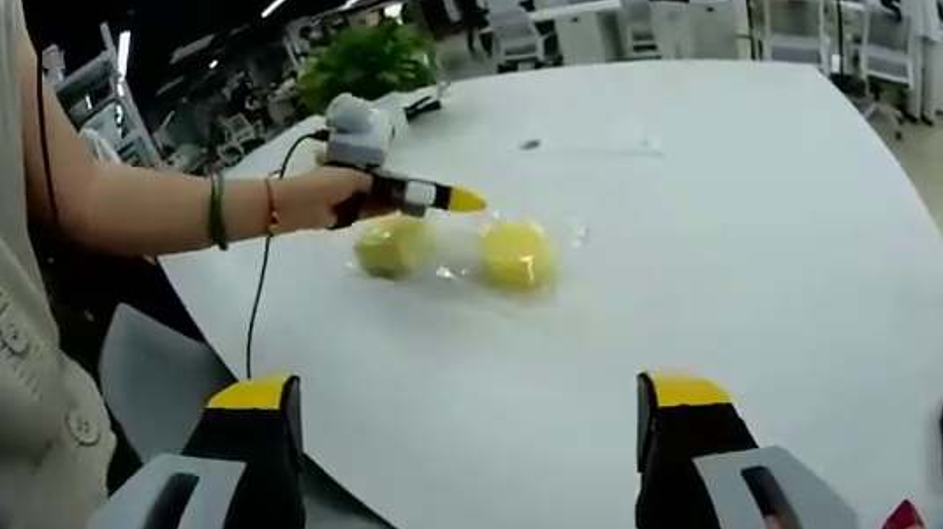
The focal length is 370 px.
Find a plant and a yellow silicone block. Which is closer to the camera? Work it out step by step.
Plant: at (372, 60), depth ~ 83.1 cm
Yellow silicone block: at (518, 253), depth ~ 37.3 cm
Compare the depths: 37.3 < 83.1
Closer: yellow silicone block
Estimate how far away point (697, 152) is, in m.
0.484
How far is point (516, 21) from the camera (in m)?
3.156
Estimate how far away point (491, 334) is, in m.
0.346
